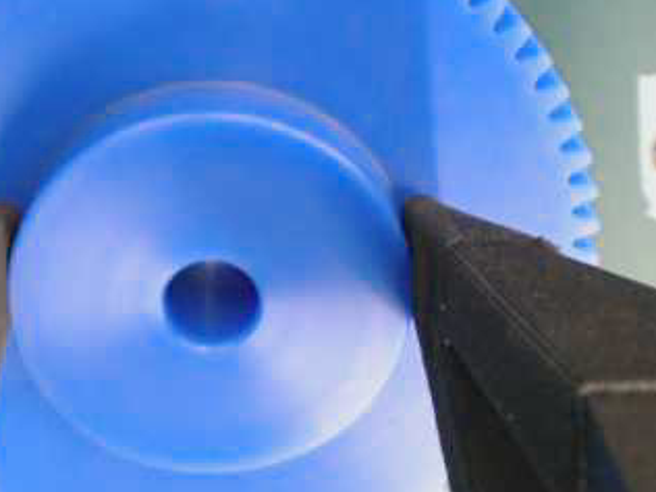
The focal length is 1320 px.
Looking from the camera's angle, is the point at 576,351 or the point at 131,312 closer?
the point at 576,351

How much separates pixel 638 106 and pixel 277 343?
0.149 m

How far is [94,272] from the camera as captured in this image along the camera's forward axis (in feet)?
0.505

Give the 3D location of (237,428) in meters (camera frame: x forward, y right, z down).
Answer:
(0.164, -0.011, 0.022)

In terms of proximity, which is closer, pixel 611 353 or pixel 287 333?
pixel 611 353

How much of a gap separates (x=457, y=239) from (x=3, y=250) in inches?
2.17

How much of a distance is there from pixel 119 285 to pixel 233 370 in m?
0.018

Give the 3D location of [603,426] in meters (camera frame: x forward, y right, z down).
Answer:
(0.093, 0.019, 0.012)

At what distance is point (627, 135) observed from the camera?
28.5cm

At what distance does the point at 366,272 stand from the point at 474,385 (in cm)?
2.0

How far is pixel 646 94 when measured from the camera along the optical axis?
11.08 inches

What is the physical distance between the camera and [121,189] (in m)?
0.149

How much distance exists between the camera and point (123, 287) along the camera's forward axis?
155mm

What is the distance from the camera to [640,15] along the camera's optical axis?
10.78 inches

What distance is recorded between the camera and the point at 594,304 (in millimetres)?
114

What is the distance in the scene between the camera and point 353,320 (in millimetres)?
158
